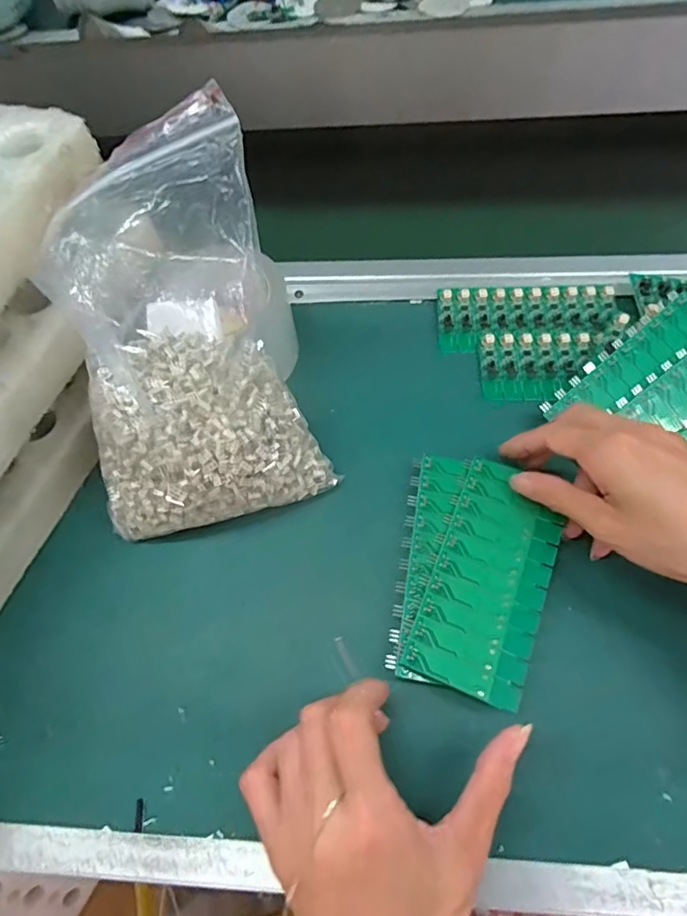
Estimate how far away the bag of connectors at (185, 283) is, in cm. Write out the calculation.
Edge pixels: (130, 134), (237, 517)
Real size ≈ 23.3 cm
Size in pixels = √((237 − 130)² + (517 − 134)²) = 398 px
Focal length ≈ 510 px
Depth = focal length × real size ÷ size in pixels = 510 × 23.3 ÷ 398 = 29.9 cm
